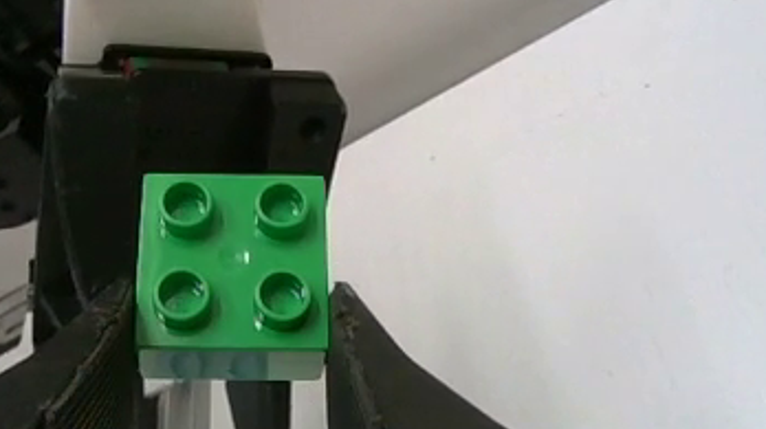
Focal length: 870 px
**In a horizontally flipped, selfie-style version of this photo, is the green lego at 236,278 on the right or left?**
right

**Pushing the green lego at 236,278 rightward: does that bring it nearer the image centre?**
yes

